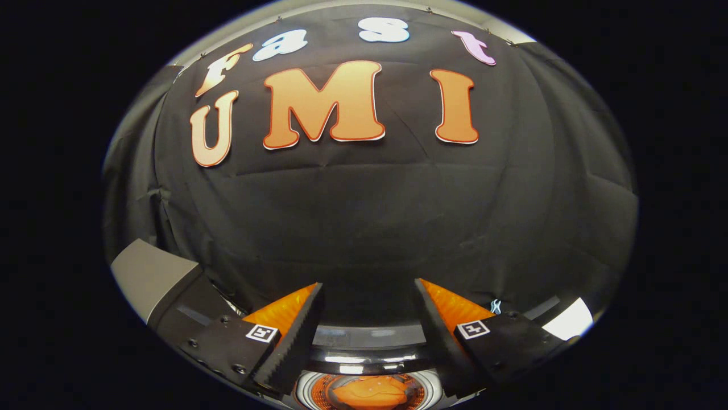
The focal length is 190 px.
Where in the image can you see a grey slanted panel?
(149,275)

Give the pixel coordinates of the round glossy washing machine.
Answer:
[364, 364]

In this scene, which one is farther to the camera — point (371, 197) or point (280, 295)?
point (280, 295)

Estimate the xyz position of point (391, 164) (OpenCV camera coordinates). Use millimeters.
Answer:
(66, -161, 528)

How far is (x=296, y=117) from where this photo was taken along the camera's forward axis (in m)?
0.464

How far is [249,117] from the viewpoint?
45.8 cm

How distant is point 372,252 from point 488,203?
18.43 inches

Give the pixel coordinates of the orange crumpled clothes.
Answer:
(367, 393)

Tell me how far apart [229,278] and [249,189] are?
640 mm

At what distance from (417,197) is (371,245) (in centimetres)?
23.7

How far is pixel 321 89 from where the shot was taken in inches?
16.97

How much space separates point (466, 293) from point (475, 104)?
3.027 ft

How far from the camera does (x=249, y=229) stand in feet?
2.038

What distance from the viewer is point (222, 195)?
1.879 feet

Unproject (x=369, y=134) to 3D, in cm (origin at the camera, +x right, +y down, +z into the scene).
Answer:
(0.5, -25.5, 49.0)

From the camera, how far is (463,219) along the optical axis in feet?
1.952

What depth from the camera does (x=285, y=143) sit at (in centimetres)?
49.7

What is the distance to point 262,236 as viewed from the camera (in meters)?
0.628

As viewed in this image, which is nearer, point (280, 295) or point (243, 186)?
point (243, 186)

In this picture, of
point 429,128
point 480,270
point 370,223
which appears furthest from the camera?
point 480,270
